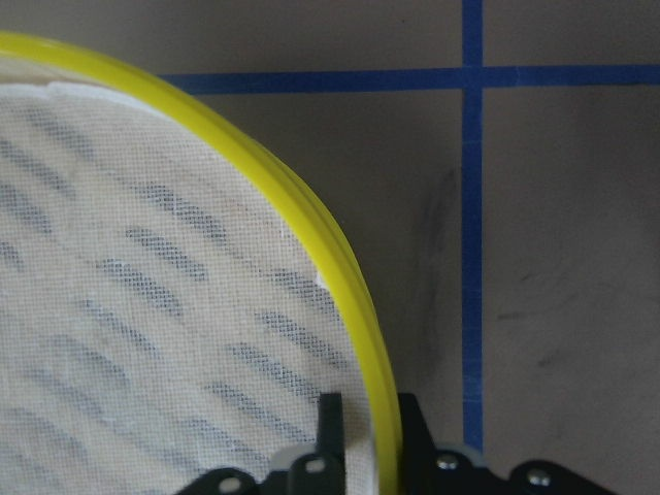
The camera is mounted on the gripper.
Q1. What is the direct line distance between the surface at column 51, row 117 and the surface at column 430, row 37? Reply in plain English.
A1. The distance is about 6.7 inches.

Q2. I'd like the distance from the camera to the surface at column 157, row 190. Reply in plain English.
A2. I'd estimate 6.1 inches.

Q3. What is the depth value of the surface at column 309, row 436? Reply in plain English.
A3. I'd estimate 6.2 inches.

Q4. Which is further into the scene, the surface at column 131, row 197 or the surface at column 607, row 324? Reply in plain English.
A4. The surface at column 607, row 324 is the more distant one.

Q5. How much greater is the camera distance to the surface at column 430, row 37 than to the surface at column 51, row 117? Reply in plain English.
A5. Close to 3.1 inches.

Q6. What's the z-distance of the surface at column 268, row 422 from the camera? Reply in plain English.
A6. The surface at column 268, row 422 sits about 6.2 inches away.

